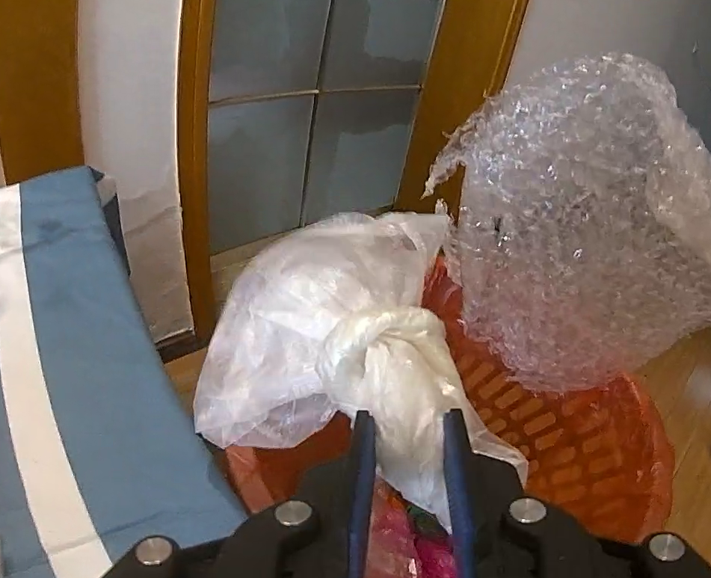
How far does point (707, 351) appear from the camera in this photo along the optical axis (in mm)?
1556

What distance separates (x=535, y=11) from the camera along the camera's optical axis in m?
1.248

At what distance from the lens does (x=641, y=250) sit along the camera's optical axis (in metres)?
0.141

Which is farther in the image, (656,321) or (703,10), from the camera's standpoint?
(703,10)

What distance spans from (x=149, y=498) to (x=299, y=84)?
51.75 inches

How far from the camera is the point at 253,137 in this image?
1308 millimetres

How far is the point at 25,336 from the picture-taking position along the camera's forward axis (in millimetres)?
231

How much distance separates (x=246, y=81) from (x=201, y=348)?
75.3 centimetres

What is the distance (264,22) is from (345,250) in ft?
3.912

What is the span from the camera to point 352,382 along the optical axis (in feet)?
0.429

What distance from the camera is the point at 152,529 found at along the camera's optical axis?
0.165 m

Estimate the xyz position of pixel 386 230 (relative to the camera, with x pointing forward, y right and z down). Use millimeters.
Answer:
(181, 12, -23)

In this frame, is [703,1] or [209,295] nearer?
[209,295]

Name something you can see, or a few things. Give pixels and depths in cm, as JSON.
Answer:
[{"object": "orange bin", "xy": [568, 431], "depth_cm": 33.3}, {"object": "blue striped bed", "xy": [37, 303], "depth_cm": 25.4}, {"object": "white plastic bag", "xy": [336, 333], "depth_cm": 14.0}]

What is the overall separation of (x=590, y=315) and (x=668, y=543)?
12.4cm

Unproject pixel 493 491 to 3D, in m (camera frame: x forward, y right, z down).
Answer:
(0.081, 0.026, 0.040)

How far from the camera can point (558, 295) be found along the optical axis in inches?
6.70

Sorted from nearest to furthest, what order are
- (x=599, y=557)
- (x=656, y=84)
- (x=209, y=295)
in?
(x=599, y=557) < (x=656, y=84) < (x=209, y=295)
